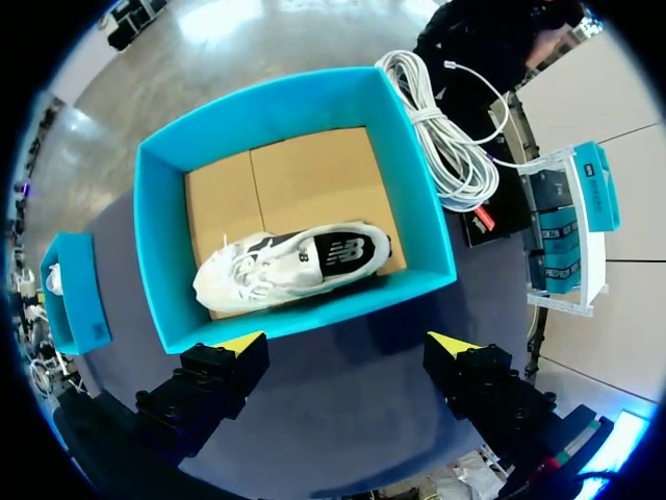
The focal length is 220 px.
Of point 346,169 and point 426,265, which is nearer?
point 426,265

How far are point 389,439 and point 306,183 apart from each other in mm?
559

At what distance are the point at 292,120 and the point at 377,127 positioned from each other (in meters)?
0.13

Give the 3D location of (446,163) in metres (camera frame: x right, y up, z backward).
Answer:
(0.189, 0.178, -0.361)

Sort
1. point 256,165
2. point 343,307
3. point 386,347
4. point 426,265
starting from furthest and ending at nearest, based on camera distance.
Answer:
point 386,347, point 256,165, point 426,265, point 343,307

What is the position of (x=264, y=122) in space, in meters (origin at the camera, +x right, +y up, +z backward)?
(-0.126, 0.203, -0.271)

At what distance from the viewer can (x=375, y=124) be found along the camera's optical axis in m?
0.30

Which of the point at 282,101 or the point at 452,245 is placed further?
the point at 452,245

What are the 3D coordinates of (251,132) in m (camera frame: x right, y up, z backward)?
(-0.153, 0.197, -0.285)

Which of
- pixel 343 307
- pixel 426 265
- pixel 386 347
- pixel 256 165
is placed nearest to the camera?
pixel 343 307

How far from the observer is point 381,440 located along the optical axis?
36.0 cm

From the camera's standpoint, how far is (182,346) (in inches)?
7.76

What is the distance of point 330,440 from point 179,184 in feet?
1.94

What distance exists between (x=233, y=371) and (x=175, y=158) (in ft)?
1.23

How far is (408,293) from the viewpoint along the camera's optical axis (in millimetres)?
220

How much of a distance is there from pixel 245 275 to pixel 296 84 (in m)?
0.26

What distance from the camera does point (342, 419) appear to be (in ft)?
1.15

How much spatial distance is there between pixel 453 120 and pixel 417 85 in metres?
0.11

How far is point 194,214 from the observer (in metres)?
0.32

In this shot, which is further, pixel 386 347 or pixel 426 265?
pixel 386 347

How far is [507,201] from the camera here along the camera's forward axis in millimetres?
375

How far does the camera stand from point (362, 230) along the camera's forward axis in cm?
25.0

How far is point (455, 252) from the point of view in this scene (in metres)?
0.37
